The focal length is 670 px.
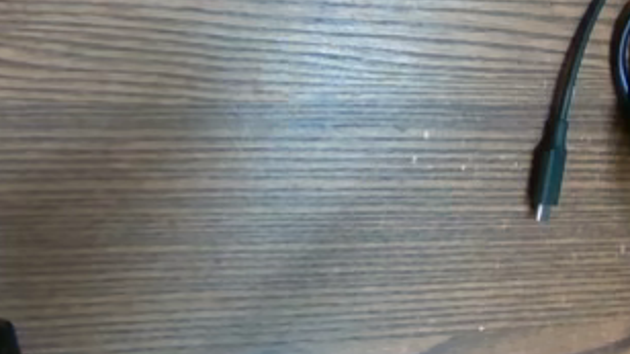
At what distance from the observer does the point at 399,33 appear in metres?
0.248

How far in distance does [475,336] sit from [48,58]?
0.189m

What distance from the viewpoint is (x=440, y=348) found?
262 mm

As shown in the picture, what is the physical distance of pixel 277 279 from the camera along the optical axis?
0.250 metres

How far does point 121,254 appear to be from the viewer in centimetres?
24.0

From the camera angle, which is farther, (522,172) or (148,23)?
(522,172)

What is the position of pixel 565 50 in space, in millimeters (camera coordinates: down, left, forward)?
(-51, -101, 260)

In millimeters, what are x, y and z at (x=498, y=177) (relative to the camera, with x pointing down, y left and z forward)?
(0, -72, 259)

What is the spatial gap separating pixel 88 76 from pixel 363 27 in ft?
0.326

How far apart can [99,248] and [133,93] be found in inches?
2.19

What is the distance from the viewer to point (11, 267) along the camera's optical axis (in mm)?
235

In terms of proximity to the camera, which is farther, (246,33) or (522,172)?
(522,172)

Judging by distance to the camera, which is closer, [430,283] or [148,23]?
[148,23]

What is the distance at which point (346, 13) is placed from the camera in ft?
0.802

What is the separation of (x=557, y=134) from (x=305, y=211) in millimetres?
104

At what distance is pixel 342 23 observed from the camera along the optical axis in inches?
9.64

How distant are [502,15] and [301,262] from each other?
0.404 feet

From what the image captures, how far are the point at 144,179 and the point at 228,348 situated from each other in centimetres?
6.9

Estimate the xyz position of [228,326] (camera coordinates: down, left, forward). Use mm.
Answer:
(54, 31, 248)

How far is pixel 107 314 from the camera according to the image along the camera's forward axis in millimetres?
242

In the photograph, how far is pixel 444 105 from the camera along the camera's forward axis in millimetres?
253
